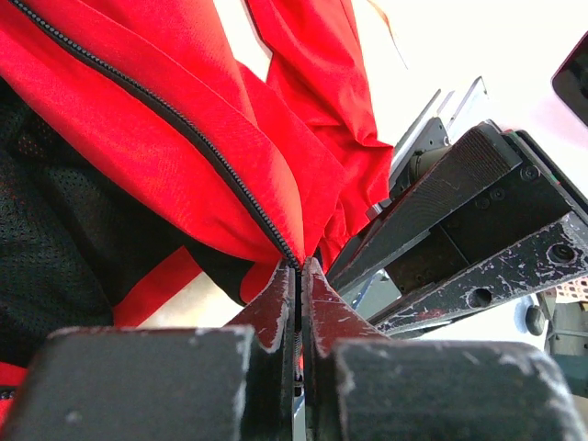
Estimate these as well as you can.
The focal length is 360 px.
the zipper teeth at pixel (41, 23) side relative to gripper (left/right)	left
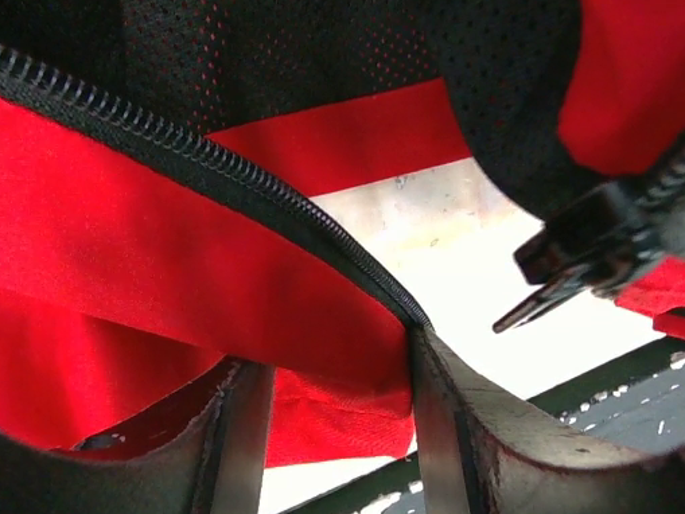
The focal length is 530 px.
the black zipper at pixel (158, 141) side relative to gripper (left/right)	left
